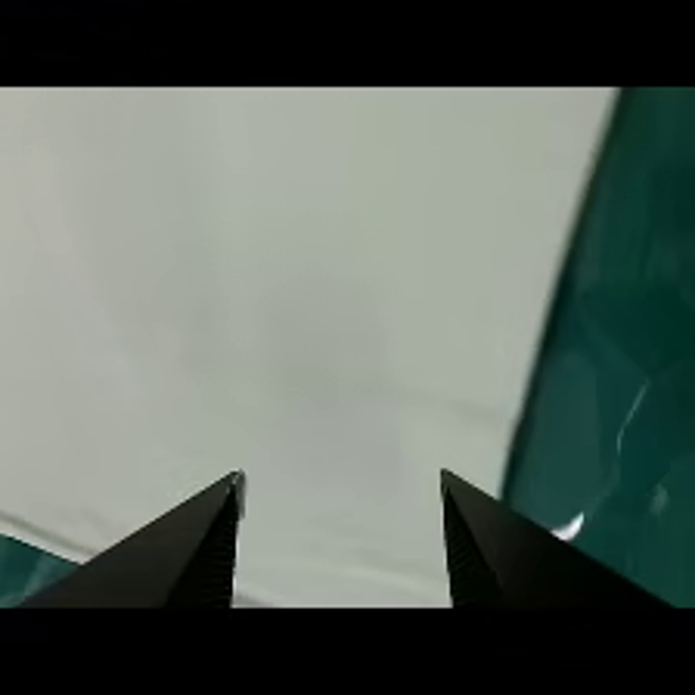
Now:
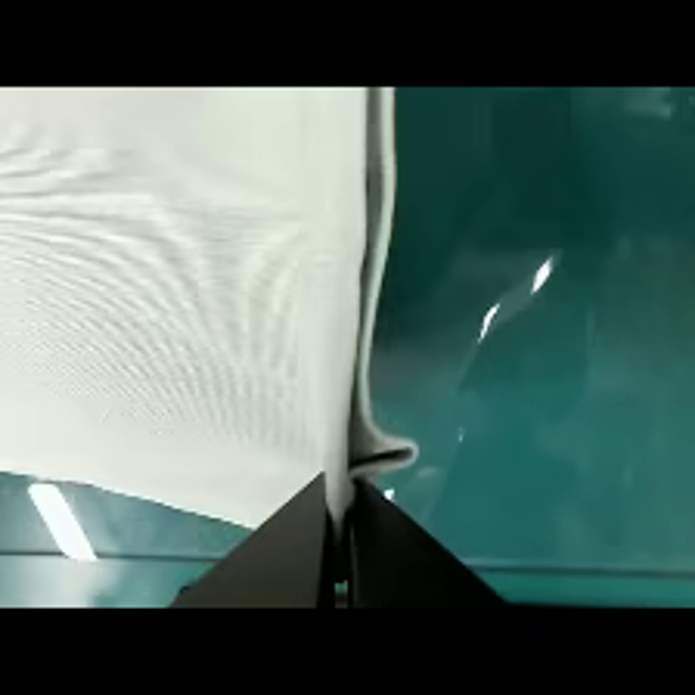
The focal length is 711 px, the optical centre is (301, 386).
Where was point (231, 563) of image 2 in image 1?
on the gripper
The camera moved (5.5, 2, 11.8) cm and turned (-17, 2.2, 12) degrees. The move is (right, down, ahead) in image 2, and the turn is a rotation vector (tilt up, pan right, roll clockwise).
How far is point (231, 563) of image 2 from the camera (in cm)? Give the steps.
In image 1: it moves with the camera, so can't triangulate
Depth by eye ≈ 11.8 cm
